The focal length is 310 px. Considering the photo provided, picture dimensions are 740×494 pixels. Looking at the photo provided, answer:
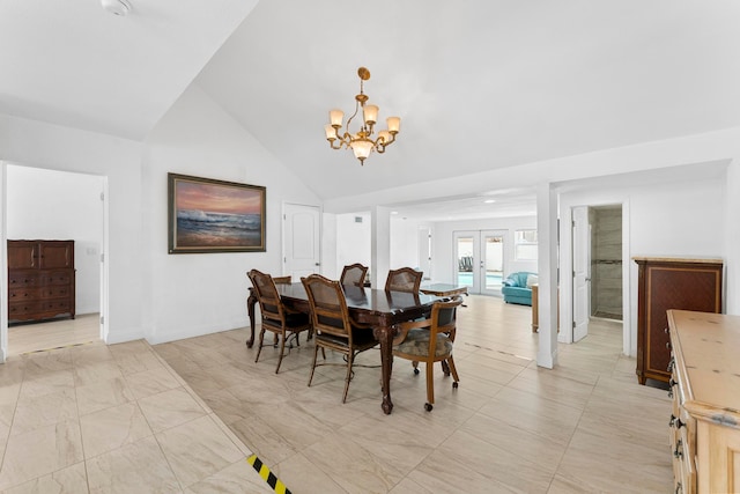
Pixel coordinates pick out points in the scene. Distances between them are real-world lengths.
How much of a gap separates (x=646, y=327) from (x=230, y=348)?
15.1ft

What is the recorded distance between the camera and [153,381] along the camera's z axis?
2715 mm

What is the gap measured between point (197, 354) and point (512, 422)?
3.48 metres

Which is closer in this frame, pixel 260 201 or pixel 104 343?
pixel 104 343

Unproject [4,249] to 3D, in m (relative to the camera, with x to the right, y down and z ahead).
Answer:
(-3.61, 0.02, 3.10)

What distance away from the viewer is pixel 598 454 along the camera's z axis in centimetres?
200

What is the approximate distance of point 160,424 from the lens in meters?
2.07

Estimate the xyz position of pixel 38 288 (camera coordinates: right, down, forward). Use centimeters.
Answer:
(-515, 65, 488)

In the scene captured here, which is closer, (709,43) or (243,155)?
(709,43)

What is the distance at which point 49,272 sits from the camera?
4.97 metres

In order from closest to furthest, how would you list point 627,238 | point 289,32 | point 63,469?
point 63,469
point 289,32
point 627,238

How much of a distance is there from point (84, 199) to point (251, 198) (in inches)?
128

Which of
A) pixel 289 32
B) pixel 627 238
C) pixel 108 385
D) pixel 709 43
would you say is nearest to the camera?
pixel 709 43

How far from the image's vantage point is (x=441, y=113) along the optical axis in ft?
11.1

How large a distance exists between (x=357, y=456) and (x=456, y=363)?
1923 millimetres

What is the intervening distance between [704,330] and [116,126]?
16.9ft

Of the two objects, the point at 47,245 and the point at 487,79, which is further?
the point at 47,245

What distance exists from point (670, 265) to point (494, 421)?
87.8 inches

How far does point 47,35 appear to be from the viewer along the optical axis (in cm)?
201

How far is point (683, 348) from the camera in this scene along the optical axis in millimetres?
1277

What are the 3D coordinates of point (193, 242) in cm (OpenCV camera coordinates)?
(-258, -7, 458)

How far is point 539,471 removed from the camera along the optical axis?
1.83 meters

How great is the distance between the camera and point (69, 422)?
209 centimetres
